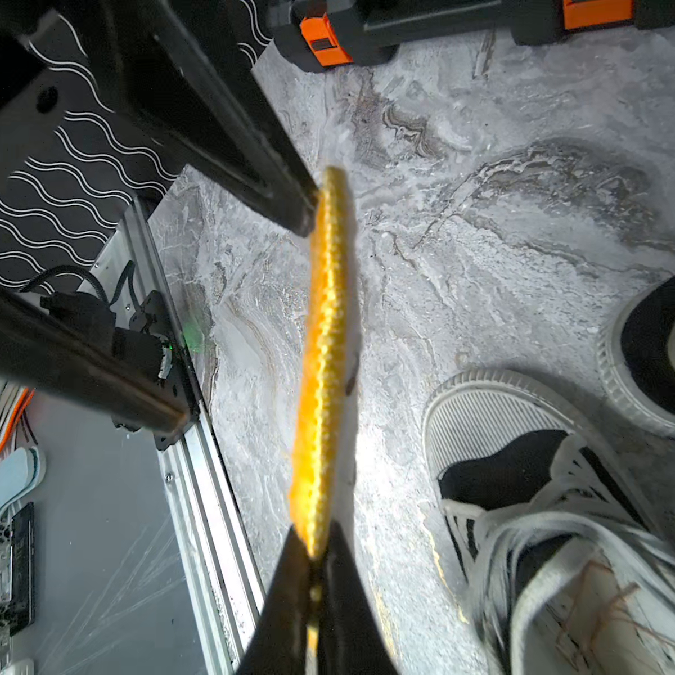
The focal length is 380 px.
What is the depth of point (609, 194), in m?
0.24
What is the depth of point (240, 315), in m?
0.42
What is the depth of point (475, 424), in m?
0.22
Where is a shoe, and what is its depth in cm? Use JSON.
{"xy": [584, 596], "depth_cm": 19.1}
